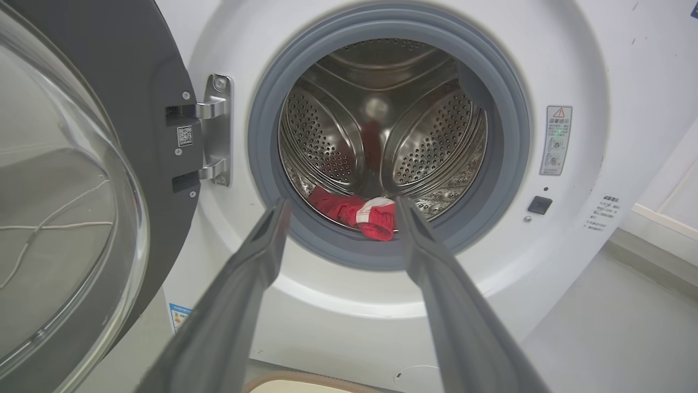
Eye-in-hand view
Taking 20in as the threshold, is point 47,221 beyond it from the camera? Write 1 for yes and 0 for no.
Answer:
0
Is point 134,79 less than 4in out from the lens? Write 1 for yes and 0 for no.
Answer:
0
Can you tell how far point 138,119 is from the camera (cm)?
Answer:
22.9cm
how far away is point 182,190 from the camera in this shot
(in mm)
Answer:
299mm
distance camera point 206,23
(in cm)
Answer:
26.8cm
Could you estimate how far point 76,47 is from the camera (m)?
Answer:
0.175m
